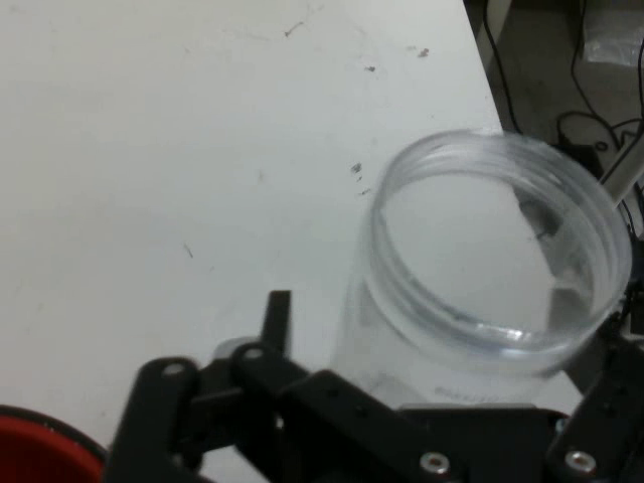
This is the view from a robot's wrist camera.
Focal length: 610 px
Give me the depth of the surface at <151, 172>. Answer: About 14.7in.
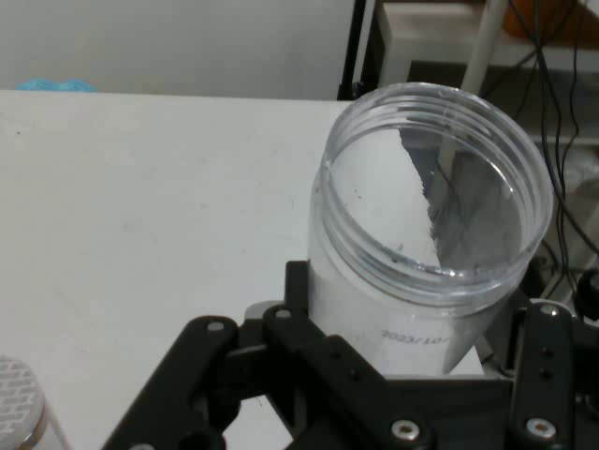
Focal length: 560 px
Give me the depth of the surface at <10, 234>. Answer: About 23.5in.
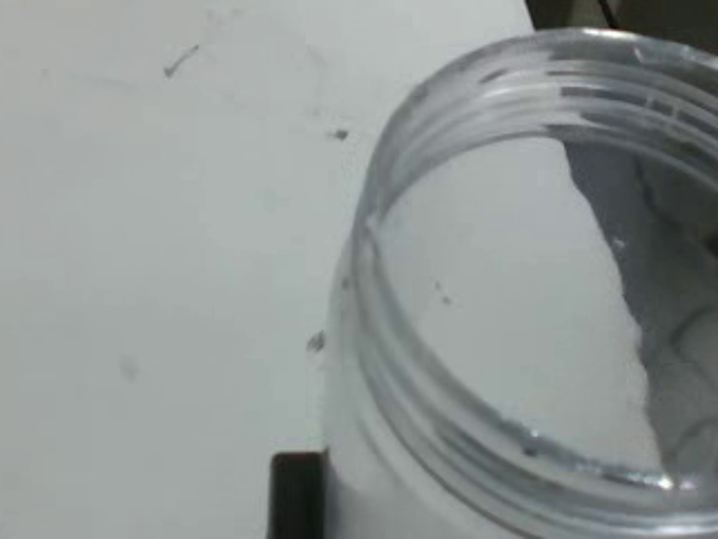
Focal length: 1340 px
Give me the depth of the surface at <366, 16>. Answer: About 21.5in.
